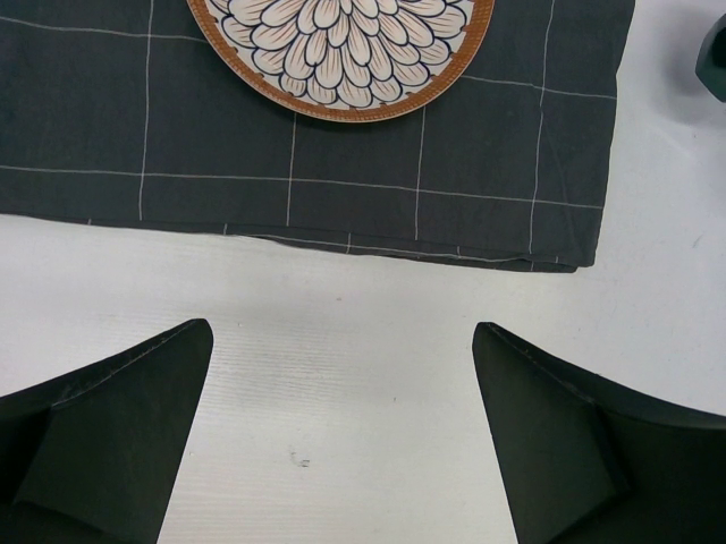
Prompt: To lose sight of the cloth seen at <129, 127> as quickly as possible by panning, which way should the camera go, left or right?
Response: right

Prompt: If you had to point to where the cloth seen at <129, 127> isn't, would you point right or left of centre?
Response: right

